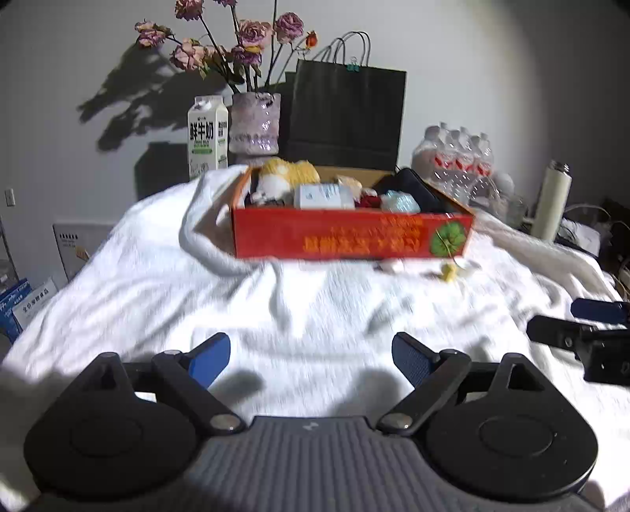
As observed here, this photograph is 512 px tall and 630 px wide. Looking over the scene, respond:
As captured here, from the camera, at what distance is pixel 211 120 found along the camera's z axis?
533 mm

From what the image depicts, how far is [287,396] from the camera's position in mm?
195

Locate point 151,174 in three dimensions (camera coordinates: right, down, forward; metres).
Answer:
(-0.479, -0.266, 0.758)

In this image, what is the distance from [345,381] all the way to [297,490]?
177 millimetres

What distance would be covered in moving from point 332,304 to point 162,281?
18.9 cm

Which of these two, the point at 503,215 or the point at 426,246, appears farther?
the point at 503,215

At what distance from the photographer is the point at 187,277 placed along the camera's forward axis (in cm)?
31.6

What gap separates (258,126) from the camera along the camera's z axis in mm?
585

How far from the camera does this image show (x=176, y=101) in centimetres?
65.8

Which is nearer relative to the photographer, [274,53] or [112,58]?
[274,53]

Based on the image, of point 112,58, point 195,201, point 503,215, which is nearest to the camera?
point 195,201

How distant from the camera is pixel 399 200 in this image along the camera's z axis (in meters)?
0.392

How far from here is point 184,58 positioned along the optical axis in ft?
1.360

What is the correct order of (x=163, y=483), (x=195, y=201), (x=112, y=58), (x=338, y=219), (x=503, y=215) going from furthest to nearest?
1. (x=112, y=58)
2. (x=503, y=215)
3. (x=195, y=201)
4. (x=338, y=219)
5. (x=163, y=483)

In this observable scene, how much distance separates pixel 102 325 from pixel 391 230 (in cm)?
33.9

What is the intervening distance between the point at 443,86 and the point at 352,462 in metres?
0.817

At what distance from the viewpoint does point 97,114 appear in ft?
2.157

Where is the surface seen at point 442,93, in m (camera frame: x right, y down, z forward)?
(0.337, -0.441, 0.613)

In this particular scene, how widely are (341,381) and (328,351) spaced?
27mm

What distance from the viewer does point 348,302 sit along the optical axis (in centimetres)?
29.2

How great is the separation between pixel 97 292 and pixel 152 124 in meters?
0.645

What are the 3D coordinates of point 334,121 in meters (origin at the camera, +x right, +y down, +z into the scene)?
(0.049, -0.308, 0.588)
